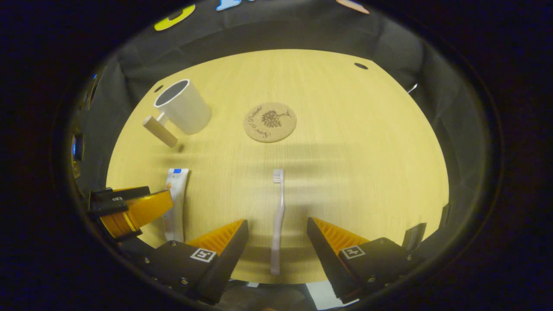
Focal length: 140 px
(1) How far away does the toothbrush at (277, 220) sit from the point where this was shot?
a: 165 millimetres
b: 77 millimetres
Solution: a
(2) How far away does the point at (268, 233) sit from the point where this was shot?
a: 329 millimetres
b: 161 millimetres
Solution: b
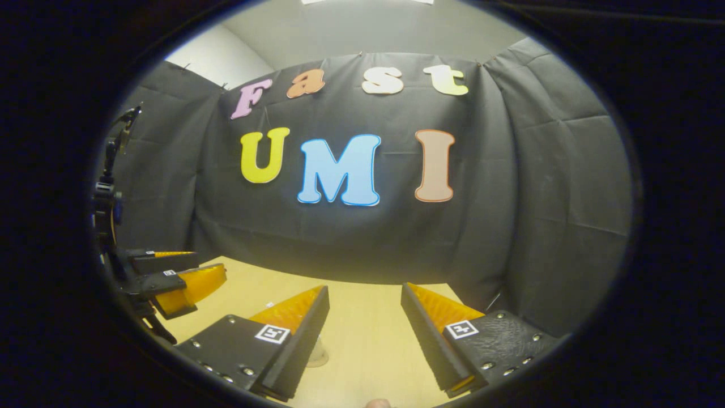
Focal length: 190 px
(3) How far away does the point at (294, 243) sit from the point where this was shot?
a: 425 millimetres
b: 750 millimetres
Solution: b
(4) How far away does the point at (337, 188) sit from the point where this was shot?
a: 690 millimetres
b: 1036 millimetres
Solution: a
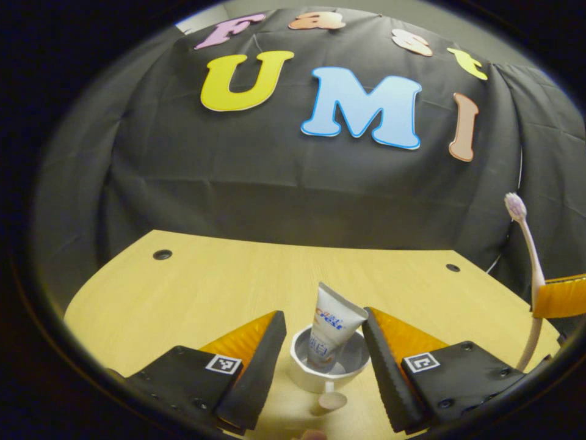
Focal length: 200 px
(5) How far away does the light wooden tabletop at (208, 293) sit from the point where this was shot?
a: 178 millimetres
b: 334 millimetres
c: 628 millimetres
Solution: b
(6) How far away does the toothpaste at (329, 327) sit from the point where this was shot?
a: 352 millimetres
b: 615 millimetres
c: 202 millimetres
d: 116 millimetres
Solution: d
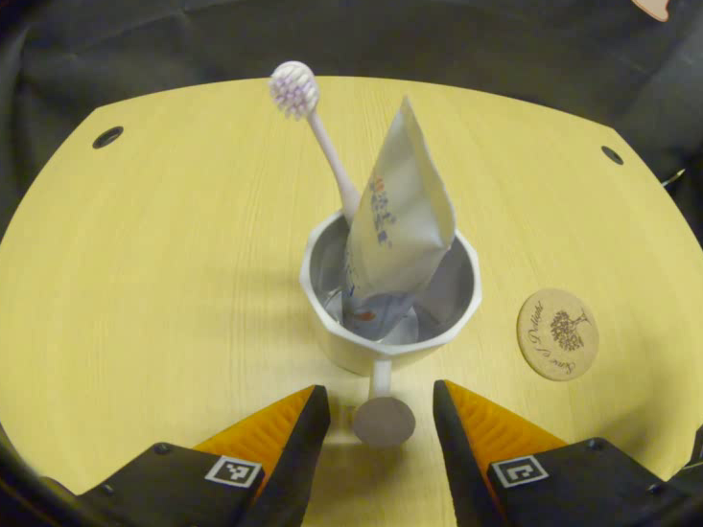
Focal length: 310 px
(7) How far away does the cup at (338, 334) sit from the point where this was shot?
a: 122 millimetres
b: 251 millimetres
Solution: a
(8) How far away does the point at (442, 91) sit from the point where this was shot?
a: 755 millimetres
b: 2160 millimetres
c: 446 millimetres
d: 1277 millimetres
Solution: c
